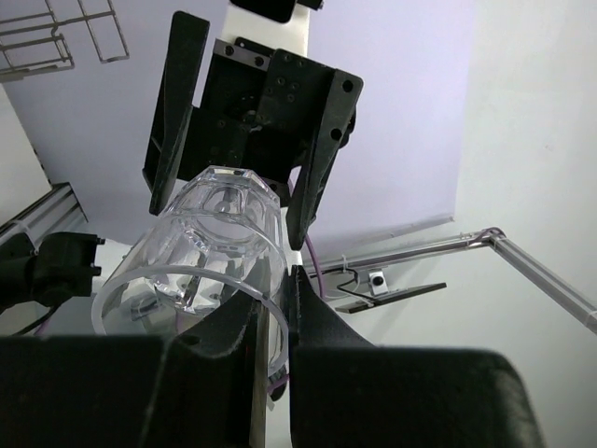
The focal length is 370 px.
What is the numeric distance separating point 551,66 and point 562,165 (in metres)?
0.271

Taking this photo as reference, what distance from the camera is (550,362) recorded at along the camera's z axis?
1.320m

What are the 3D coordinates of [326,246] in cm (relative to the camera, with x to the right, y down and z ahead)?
(7.4, 5.1, 91.2)

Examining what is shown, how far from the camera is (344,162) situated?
826mm

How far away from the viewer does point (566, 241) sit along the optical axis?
3.579 ft

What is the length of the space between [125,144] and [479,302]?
1.079 meters

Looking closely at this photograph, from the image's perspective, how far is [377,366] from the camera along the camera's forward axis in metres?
0.032

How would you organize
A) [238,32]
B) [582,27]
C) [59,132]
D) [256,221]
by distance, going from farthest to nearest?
[582,27] > [59,132] > [238,32] > [256,221]

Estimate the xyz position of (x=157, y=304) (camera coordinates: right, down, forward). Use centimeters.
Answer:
(-5.2, 2.9, 13.5)

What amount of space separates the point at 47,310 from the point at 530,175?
44.92 inches

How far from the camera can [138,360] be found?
3.2cm

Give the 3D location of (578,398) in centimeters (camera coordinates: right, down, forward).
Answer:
(112.2, 68.4, 144.1)

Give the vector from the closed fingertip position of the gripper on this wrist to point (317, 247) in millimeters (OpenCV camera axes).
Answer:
(56, 35, 759)

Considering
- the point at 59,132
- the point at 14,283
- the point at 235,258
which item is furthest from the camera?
the point at 59,132

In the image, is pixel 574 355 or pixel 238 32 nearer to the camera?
pixel 238 32

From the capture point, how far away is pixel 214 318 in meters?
0.088

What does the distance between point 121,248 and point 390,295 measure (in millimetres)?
570

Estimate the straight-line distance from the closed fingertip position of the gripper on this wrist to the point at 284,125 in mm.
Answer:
131

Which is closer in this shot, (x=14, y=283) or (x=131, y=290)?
(x=131, y=290)

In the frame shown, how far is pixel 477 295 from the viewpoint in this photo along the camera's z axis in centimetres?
111.7

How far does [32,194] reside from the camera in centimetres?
62.6

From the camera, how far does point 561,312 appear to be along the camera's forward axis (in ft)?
3.950

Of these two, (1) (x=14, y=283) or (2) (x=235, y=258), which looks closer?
(2) (x=235, y=258)

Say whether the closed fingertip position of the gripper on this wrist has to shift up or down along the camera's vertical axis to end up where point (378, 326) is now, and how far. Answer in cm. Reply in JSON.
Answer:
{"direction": "down", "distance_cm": 28.7}

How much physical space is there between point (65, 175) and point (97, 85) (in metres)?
0.198

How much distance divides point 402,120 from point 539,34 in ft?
1.223

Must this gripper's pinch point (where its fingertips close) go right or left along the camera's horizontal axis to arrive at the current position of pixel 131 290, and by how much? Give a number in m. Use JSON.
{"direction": "left", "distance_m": 0.052}
